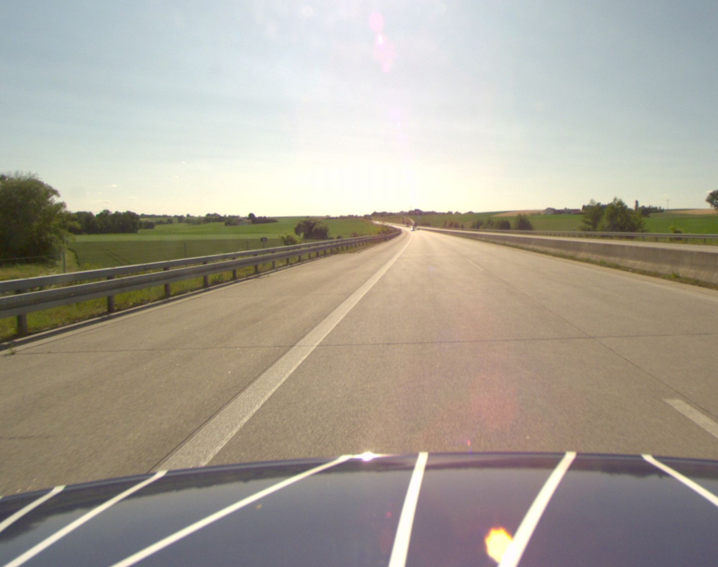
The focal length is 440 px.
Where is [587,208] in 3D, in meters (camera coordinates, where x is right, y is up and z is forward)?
(32.80, 10.55, 57.52)

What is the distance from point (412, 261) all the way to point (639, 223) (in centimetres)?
4277

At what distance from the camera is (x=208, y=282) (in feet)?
49.9

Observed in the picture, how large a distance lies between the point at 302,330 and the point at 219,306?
12.2ft

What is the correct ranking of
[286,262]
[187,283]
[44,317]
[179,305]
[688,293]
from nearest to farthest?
[44,317], [688,293], [179,305], [187,283], [286,262]

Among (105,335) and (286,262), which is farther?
(286,262)

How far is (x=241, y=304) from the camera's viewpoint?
11.2m

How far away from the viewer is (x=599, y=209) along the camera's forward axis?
186ft

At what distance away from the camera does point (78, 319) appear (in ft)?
31.6

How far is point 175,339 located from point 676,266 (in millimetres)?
11940

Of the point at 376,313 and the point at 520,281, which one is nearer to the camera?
the point at 376,313

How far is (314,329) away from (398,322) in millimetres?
1456

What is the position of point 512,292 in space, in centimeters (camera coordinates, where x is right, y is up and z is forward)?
(384, -23, 1041)

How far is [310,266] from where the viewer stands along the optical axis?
21614 mm

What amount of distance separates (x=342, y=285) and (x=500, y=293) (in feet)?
16.8

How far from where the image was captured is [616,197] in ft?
166

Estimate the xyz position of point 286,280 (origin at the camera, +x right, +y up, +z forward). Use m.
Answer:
(-2.41, 0.17, 15.98)

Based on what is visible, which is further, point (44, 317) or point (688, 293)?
point (688, 293)

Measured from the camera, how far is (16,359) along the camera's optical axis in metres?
7.27

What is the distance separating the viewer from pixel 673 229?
38.5 m

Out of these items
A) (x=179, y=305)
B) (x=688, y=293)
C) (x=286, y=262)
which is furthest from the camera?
(x=286, y=262)

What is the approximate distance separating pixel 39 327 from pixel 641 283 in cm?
1319

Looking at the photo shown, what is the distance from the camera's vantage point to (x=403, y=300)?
10231 millimetres
